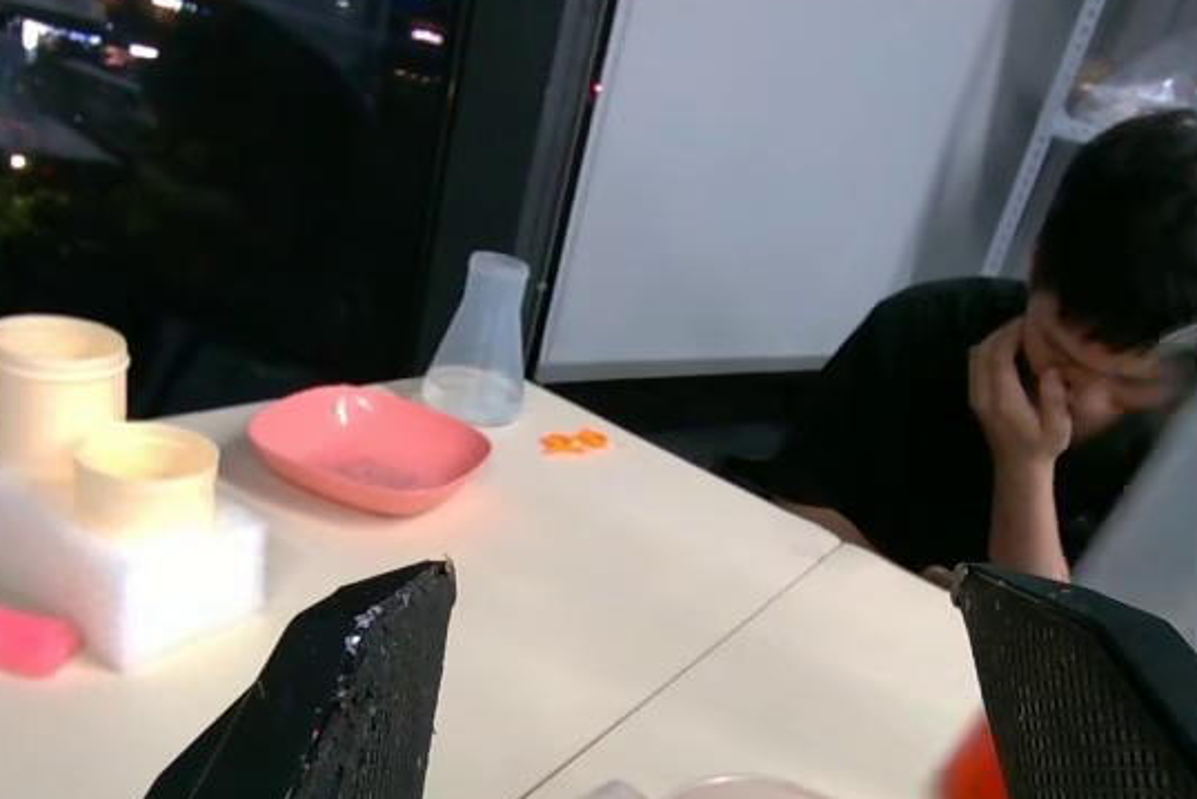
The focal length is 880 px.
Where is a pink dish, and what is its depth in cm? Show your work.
Location: (365, 448)
Endpoints: (261, 412), (464, 480)
Span in pixels = √((464 − 261)² + (480 − 412)²) = 214 px
Physical span ≈ 13.9 cm
Distance = focal length × physical span ÷ span in pixels = 880 × 13.9 ÷ 214 = 57.2 cm
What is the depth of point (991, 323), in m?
0.894
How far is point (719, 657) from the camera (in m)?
0.521
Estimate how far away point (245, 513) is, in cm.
42.6
